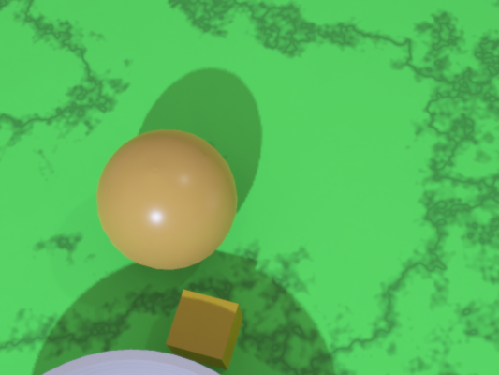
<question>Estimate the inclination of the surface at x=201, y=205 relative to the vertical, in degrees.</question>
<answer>About 42 deg</answer>
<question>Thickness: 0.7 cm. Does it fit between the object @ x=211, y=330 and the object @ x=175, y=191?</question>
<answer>Yes</answer>
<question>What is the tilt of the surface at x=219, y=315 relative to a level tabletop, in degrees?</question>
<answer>About 0 deg</answer>
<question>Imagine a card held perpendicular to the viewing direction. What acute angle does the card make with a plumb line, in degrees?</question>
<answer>About 66 deg</answer>
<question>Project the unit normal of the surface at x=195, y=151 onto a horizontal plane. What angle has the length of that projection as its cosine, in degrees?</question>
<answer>About 51 deg</answer>
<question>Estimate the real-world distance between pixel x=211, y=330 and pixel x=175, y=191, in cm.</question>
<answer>About 6.5 cm</answer>
